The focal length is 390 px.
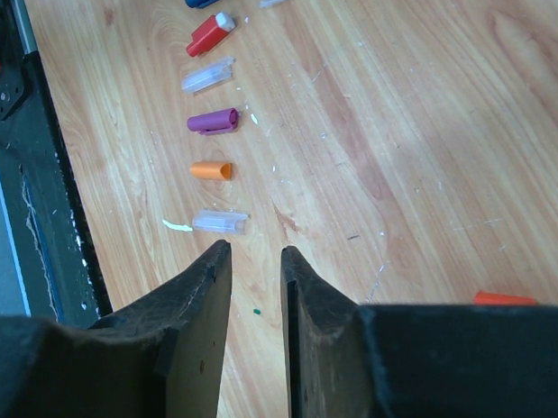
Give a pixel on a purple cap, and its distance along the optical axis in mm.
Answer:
(214, 121), 270 mm

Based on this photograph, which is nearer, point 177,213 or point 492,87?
point 492,87

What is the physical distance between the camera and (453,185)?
0.201 meters

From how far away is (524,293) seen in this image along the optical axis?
186mm

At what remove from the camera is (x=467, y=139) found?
198mm

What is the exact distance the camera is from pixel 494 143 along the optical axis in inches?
7.53

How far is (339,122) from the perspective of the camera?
0.233 metres

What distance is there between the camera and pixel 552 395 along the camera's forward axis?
1.20 inches

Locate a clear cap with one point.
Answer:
(221,222)

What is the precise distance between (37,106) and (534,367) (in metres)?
0.493

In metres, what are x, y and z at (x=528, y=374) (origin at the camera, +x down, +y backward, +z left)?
(0.013, -0.031, -0.020)

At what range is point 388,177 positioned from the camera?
0.218 metres

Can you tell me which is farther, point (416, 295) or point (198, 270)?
point (416, 295)

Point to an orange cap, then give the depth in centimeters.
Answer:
[211,170], 27.3 centimeters

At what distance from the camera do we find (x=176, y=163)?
0.305 metres

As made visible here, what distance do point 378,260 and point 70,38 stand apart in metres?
0.371

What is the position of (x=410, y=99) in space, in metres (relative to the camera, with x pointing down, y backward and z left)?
(-0.060, -0.211, -0.072)

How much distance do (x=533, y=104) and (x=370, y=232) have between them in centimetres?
10.1

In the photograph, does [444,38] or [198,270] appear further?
[444,38]

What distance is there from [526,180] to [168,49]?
10.52 inches
